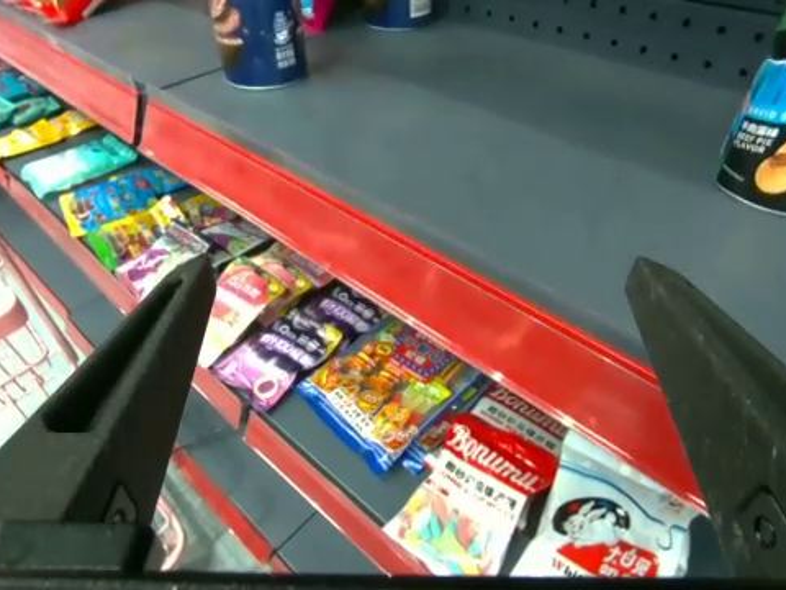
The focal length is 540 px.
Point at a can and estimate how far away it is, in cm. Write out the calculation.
Location: (259, 35)
Opposite edges: (218, 44), (303, 44)
Span in pixels = 303 − 218 = 85 px
True span ≈ 6.1 cm
Depth = focal length × true span / span in pixels = 540 × 6.1 / 85 = 38.8 cm
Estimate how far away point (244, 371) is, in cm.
72.3
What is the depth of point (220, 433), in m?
1.124
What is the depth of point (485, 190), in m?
0.301
